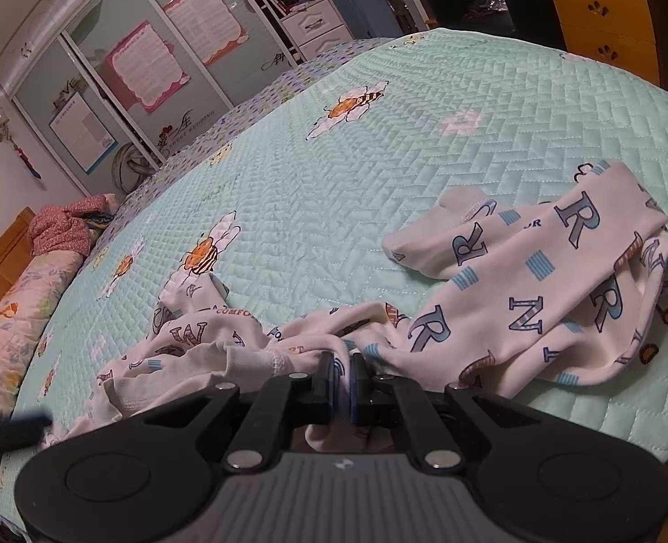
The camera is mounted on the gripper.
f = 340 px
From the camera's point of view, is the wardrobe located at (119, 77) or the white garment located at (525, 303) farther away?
It would be the wardrobe.

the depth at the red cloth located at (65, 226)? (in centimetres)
Estimated at 122.9 cm.

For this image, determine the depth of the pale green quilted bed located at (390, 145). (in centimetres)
Approximately 33.5 cm.

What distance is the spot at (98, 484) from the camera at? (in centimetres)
Depth: 3.9 cm.

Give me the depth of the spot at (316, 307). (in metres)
I'd say 0.223 m.

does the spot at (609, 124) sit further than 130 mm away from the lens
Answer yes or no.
Yes

